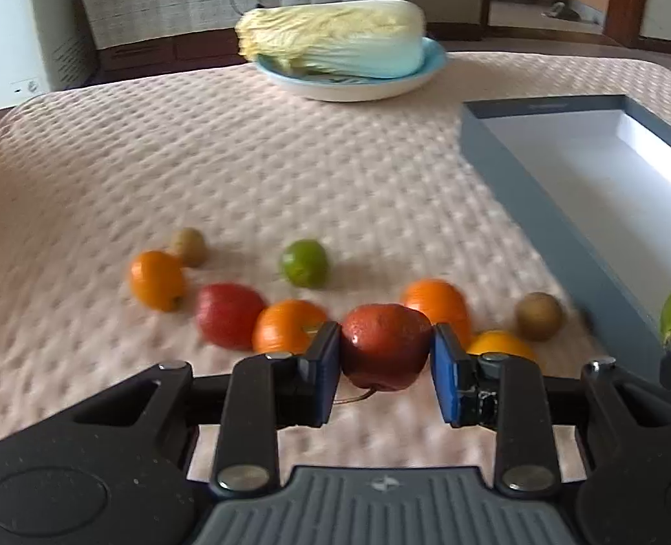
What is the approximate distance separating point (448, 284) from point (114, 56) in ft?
6.14

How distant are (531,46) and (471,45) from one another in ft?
1.29

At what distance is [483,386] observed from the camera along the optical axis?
0.10m

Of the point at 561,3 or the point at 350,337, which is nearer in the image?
the point at 350,337

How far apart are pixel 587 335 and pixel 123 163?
0.37m

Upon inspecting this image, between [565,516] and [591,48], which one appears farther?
[591,48]

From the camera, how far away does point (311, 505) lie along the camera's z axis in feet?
0.19

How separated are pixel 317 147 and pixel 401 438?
0.835 feet

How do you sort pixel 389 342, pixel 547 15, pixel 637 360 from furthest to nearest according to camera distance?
pixel 547 15 → pixel 637 360 → pixel 389 342

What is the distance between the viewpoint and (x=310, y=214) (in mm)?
316

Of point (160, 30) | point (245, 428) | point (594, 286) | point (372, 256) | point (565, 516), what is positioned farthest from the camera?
point (160, 30)

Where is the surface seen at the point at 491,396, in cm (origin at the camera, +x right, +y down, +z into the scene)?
(3.4, 2.9, 10.2)

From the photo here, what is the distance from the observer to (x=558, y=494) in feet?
0.19

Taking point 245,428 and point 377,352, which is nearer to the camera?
point 245,428

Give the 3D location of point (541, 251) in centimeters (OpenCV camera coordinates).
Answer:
(12.2, -1.1, 26.9)

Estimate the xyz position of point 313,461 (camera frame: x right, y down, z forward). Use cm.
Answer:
(-1.0, 8.0, 19.2)

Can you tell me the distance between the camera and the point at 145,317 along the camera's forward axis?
9.97 inches

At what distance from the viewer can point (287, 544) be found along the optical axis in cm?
5.2

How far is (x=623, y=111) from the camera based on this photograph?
14.42 inches

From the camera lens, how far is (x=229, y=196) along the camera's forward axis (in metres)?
0.33

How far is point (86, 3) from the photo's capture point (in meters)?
1.44

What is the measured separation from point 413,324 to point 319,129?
0.30 metres

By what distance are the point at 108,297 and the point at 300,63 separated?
0.32 metres
